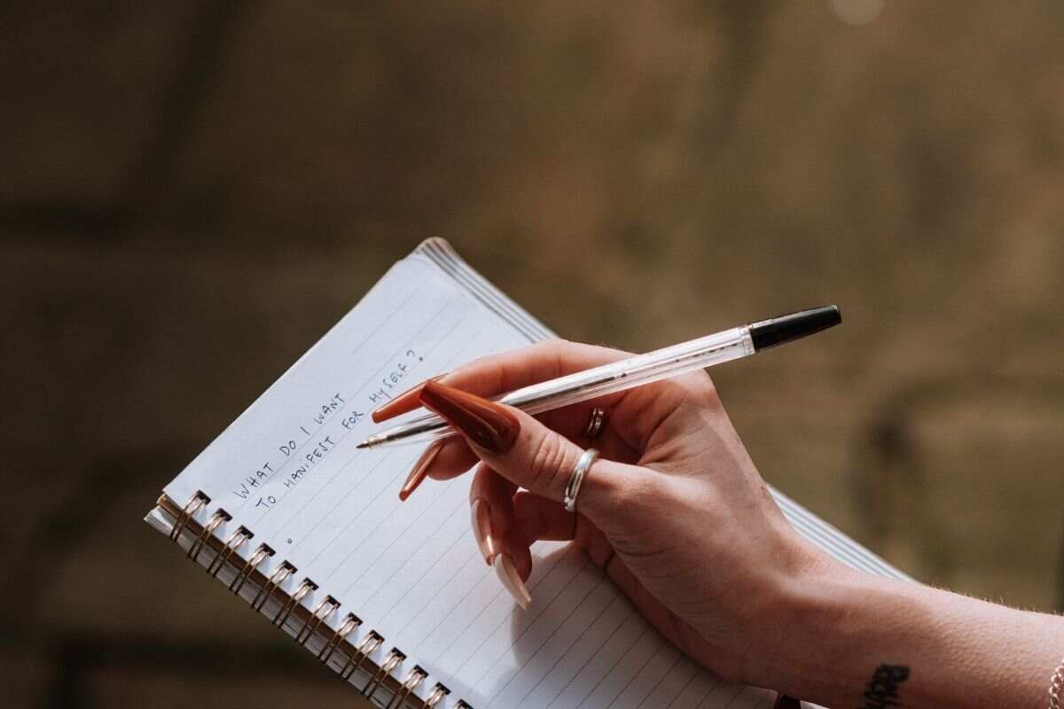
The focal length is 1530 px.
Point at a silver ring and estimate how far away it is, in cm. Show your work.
Location: (578, 479)
Endpoints: (566, 510), (590, 448)
Size in pixels = sqrt((590 - 566)^2 + (510 - 448)^2) = 66 px
Actual size ≈ 1.9 cm
Depth = focal length * actual size / size in pixels = 1530 * 1.9 / 66 = 44.0 cm
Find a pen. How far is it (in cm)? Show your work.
Location: (629, 373)
Endpoints: (357, 446), (839, 314)
Size in pixels = sqrt((839 - 357)^2 + (446 - 314)^2) = 500 px
Actual size ≈ 14.6 cm
Depth = focal length * actual size / size in pixels = 1530 * 14.6 / 500 = 44.7 cm
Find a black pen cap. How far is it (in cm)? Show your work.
Location: (793, 326)
Endpoints: (750, 338), (840, 313)
Size in pixels = sqrt((840 - 750)^2 + (338 - 313)^2) = 93 px
Actual size ≈ 2.7 cm
Depth = focal length * actual size / size in pixels = 1530 * 2.7 / 93 = 44.4 cm
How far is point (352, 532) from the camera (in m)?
0.462
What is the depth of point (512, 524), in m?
0.457
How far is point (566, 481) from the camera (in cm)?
43.0
